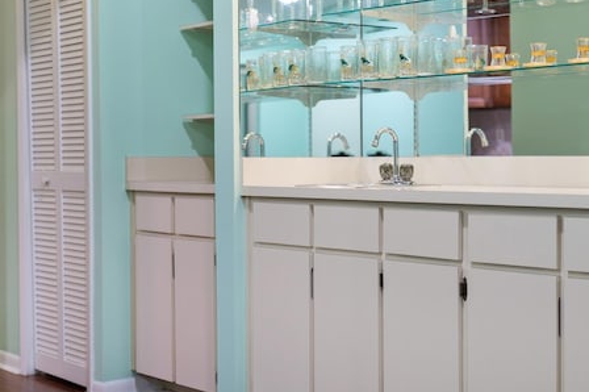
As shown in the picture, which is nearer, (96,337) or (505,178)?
(505,178)

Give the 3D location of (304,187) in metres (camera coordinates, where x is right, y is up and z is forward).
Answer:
(0.03, 0.03, 3.72)

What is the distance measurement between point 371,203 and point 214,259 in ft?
3.00

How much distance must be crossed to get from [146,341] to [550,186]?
1.91 meters

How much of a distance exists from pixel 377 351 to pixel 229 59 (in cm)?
125

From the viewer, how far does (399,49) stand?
3.75m

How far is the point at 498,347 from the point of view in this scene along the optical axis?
3103 millimetres

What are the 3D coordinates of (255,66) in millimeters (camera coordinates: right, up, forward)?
(-147, 491, 4073)

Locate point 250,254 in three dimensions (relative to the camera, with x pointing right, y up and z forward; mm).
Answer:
(-162, -215, 3959)

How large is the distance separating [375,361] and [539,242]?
2.48ft

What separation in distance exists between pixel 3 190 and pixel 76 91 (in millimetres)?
815

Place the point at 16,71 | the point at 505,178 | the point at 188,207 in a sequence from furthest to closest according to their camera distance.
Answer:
the point at 16,71
the point at 188,207
the point at 505,178

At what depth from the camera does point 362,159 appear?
4.18m

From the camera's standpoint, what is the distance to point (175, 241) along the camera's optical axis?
14.3 ft

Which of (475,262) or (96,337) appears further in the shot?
(96,337)

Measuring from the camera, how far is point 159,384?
467 cm

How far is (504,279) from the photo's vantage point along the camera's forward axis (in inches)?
121

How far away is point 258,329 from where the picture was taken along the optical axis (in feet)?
12.9

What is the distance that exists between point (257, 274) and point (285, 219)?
0.87ft

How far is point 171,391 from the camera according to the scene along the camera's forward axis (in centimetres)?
463

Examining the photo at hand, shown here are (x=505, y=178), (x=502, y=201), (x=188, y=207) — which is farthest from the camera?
(x=188, y=207)

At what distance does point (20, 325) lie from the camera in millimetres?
5092

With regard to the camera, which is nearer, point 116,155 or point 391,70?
point 391,70
